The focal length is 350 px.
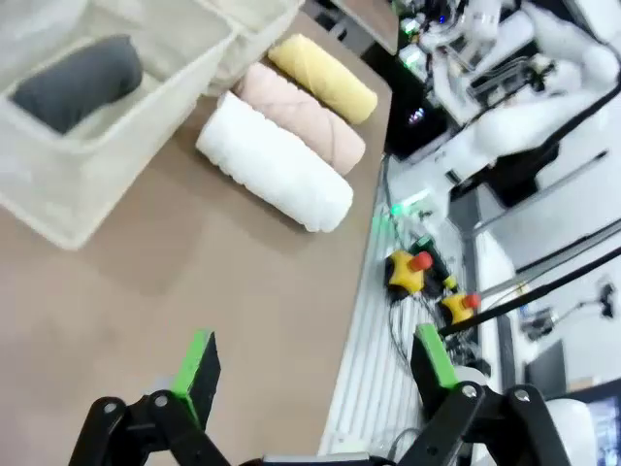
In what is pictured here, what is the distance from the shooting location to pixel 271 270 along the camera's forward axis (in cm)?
41.1

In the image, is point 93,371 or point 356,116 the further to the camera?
point 356,116

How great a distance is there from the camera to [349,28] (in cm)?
169.1

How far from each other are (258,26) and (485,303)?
98.5cm

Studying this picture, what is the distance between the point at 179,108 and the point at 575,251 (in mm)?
1074

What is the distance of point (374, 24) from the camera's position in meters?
1.657

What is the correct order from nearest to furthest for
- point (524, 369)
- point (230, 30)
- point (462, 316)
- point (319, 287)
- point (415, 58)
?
point (230, 30), point (319, 287), point (462, 316), point (524, 369), point (415, 58)

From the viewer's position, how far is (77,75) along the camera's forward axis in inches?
10.27

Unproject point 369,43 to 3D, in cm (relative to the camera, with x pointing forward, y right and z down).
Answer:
(173.9, 33.0, -108.9)

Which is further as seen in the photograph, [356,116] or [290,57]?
[356,116]

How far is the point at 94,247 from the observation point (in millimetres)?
288

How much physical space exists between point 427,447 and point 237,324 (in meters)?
0.301

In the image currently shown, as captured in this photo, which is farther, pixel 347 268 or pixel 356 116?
pixel 356 116

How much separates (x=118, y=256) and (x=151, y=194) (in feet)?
0.272

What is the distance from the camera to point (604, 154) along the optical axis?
79.5 cm

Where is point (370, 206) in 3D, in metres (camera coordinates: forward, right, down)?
(0.603, 0.104, -0.056)

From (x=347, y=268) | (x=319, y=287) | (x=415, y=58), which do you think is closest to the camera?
(x=319, y=287)

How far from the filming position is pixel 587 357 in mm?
1392

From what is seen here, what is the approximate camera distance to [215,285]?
357 millimetres

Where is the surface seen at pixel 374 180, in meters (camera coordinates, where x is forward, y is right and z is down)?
(0.650, 0.121, -0.110)

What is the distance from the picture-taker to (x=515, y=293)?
3.900 feet

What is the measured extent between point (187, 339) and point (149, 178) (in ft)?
0.588

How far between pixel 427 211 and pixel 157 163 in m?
0.756
